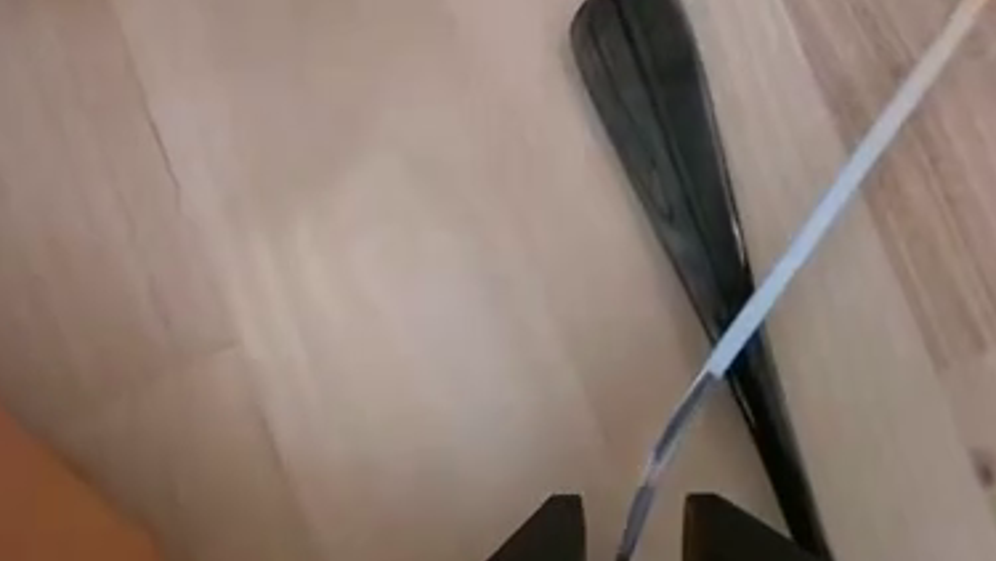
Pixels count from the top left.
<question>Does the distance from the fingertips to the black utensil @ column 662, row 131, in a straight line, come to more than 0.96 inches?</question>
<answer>Yes</answer>
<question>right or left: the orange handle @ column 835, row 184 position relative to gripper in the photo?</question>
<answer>Right</answer>
